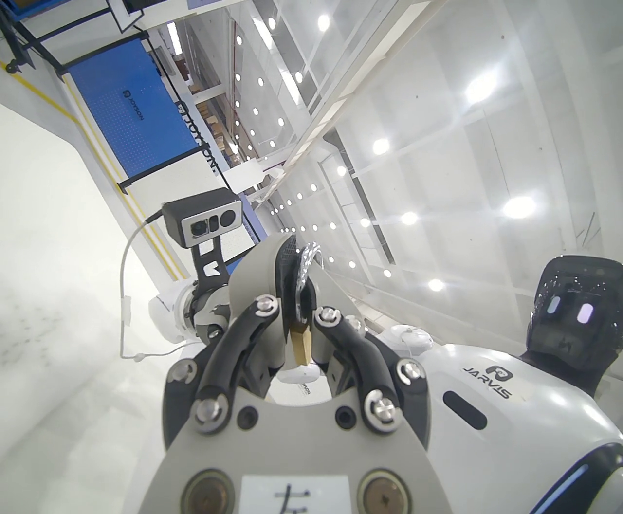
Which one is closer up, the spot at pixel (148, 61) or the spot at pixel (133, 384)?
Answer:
spot at pixel (133, 384)
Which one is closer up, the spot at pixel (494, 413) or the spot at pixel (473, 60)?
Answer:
spot at pixel (494, 413)
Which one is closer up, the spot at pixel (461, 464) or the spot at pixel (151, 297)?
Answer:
spot at pixel (461, 464)
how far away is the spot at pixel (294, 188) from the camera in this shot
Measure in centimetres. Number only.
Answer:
696.1
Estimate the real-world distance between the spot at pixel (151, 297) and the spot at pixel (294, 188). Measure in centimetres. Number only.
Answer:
674.6
